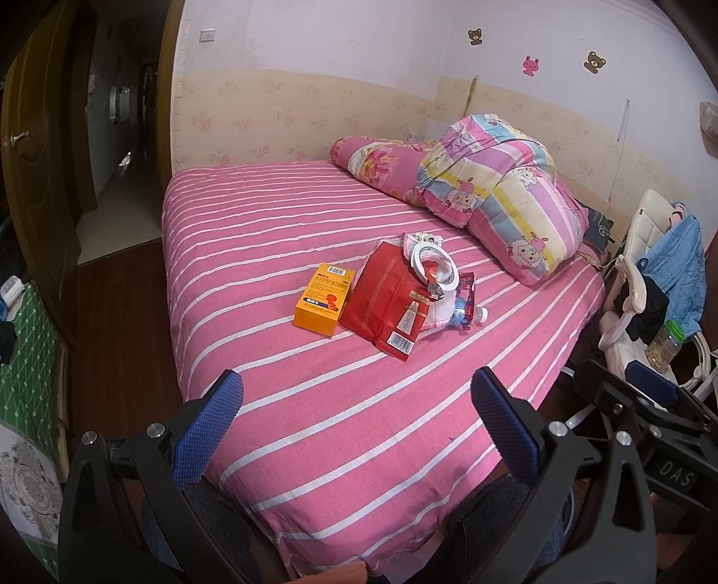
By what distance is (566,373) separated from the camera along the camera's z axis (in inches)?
39.10

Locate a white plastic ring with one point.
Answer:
(434, 268)

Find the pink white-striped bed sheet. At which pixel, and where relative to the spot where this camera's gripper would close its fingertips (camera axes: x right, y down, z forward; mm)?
(278, 252), offset (-183, -132, 504)

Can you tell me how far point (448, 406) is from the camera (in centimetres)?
39.8

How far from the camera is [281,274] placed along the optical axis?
1.878ft

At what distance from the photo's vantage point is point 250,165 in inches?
46.63

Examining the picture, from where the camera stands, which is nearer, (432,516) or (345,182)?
(432,516)

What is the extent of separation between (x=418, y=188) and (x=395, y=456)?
86.1 centimetres

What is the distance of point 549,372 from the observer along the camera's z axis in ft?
1.794

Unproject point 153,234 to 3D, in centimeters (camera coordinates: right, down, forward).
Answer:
(-135.9, -39.4, 145.6)

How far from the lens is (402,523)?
27.3 cm

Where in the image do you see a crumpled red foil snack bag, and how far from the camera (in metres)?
(389, 300), 0.450 metres

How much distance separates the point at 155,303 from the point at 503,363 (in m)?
1.363

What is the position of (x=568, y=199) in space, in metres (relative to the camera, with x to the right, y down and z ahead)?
(1.043, -0.458, 1.001)

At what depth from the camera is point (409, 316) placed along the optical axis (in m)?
0.444

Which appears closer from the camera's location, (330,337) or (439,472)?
(439,472)

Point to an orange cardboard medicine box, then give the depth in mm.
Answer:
(324, 299), 471 mm

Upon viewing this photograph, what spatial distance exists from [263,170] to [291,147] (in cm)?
61.7

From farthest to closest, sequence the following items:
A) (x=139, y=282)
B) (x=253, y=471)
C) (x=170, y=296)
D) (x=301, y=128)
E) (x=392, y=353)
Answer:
(x=301, y=128) → (x=139, y=282) → (x=170, y=296) → (x=392, y=353) → (x=253, y=471)

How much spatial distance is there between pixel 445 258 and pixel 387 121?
193.7 cm

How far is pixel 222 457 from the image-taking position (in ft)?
0.959
